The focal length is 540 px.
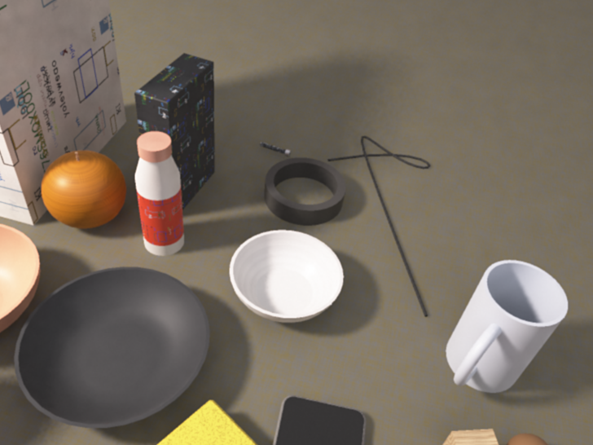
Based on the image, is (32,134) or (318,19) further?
(318,19)

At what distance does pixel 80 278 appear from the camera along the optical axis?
497 millimetres

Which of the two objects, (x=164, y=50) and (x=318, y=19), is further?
(x=318, y=19)

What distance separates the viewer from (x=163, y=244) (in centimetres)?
55.8

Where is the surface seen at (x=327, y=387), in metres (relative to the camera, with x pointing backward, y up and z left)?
(-0.481, -0.146, -0.028)

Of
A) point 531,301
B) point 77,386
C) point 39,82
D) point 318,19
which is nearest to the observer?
point 77,386

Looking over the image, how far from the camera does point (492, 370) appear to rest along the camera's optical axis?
1.542 feet

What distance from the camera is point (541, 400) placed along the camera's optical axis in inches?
19.42

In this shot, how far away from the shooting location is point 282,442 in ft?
1.42

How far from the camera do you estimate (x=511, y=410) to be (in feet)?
1.58

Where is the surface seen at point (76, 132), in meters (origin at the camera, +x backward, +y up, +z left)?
(-0.617, 0.103, 0.252)

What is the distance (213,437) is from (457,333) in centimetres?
23.3

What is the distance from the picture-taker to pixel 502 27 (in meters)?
1.08

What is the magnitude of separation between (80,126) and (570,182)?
630 mm

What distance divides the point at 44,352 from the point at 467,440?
0.35m

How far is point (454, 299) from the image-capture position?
56.7 centimetres

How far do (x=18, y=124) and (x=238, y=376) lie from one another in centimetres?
31.7
